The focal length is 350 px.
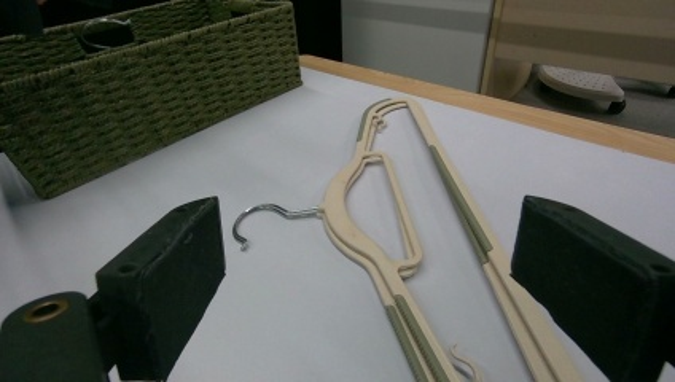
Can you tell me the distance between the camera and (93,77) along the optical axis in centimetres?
35.8

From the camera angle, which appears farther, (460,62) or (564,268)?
(460,62)

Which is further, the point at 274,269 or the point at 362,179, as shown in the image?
the point at 362,179

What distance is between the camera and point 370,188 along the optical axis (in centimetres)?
33.8

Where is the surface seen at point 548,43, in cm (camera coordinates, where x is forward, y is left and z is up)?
(126.0, -77.7, 54.0)

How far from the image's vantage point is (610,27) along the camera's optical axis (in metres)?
1.12

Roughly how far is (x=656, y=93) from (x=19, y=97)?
2339mm

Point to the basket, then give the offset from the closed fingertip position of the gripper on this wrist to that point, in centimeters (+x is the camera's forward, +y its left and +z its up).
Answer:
(144, 88), offset (28.3, 23.0, 12.4)

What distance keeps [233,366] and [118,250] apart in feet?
0.55

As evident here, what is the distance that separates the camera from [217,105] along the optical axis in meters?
0.47

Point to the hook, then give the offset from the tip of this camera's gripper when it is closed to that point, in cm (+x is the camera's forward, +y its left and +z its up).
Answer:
(266, 207), offset (21.6, 7.5, -1.0)

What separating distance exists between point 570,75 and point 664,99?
1.415 feet

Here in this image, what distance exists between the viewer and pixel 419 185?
1.101 feet

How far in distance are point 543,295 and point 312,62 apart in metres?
0.65

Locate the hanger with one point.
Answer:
(409, 233)

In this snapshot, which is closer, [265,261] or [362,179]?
[265,261]

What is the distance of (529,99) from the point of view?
5.735 feet

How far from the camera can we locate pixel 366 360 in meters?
0.21

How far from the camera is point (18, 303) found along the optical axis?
0.27m

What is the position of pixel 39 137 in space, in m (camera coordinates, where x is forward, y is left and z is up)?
(0.347, 0.301, 0.054)
